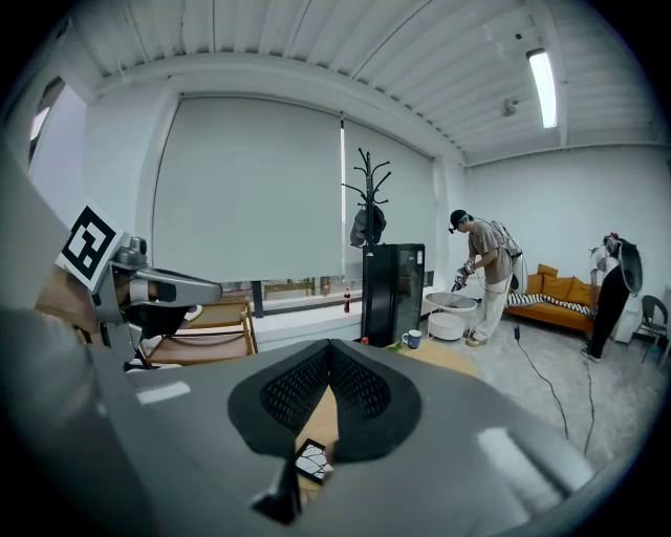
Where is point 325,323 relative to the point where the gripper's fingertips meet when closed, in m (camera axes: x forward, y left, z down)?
(1.197, 0.060, 0.484)

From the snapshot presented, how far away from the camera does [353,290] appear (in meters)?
1.758

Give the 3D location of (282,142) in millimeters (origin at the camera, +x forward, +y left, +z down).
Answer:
(1200, 456, -1066)

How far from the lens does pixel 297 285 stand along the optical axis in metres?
1.499

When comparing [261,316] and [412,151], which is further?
[412,151]

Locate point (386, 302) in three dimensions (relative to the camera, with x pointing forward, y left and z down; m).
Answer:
(1.156, -0.403, 0.319)

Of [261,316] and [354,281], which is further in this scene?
[354,281]

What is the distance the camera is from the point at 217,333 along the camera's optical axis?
2.830 feet

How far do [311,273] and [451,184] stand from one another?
2484mm

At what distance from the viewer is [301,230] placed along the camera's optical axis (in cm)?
135.9

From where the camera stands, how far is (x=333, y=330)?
4.418 ft

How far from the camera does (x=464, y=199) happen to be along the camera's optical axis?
2220mm

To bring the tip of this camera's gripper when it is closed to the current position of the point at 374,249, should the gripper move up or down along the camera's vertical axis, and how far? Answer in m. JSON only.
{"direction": "up", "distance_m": 0.137}

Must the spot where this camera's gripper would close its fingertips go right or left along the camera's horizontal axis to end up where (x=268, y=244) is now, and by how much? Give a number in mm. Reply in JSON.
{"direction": "left", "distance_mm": 524}

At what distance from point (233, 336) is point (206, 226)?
2.784 feet

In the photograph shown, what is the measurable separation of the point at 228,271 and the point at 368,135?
202.5 centimetres

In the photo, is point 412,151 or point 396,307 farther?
point 412,151

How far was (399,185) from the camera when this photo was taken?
177.2 cm

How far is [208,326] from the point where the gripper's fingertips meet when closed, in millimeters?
818

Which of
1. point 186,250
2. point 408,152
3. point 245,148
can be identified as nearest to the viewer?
point 186,250

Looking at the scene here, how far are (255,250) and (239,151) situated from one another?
0.856 meters

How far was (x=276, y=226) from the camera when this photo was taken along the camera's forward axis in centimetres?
126.6

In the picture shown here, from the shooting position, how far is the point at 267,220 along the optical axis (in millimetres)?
1234

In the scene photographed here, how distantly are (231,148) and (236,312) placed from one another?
1.290m

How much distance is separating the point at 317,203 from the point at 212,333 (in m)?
1.311

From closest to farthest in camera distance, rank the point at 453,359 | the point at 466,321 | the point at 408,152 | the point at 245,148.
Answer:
1. the point at 453,359
2. the point at 245,148
3. the point at 466,321
4. the point at 408,152

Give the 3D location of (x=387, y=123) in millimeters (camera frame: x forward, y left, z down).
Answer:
(1526, -658, -1676)
